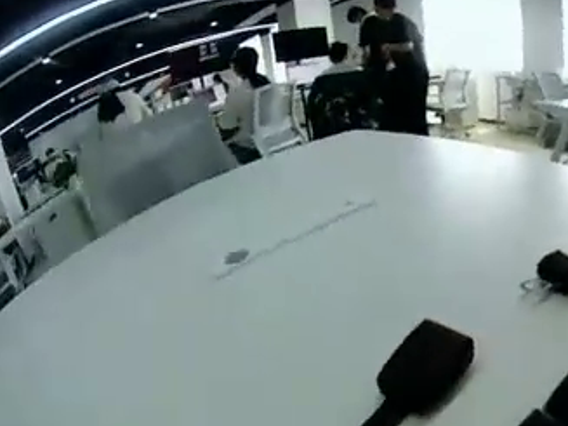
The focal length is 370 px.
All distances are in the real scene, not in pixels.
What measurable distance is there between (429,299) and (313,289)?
0.130 metres

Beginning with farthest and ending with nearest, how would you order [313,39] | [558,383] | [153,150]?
[313,39]
[153,150]
[558,383]

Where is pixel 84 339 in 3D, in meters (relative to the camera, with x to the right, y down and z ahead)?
(-0.295, 0.148, 0.451)

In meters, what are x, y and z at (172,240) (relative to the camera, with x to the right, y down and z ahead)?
(-0.206, 0.040, 0.661)

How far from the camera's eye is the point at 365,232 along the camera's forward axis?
49.9 cm

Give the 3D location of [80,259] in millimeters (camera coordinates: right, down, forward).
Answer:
(-476, 67, 761)

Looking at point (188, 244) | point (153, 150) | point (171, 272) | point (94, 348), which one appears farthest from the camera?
point (153, 150)

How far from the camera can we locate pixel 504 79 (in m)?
3.723

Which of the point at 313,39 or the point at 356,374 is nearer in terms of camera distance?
the point at 356,374

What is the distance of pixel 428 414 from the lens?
0.221m

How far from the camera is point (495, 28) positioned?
369.0cm

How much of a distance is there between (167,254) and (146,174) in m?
0.565

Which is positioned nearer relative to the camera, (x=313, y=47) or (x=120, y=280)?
(x=120, y=280)

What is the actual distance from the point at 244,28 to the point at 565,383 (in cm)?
581.5

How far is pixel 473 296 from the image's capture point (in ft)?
1.064

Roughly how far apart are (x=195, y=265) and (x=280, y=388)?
29.6 cm

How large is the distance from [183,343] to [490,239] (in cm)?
39.0

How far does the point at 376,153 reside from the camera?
0.851m

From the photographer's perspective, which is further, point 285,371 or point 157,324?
point 157,324

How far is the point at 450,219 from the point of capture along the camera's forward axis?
0.477 metres

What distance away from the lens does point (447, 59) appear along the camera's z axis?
432.4cm

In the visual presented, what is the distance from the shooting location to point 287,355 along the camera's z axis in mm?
320

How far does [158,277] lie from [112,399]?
0.229 m
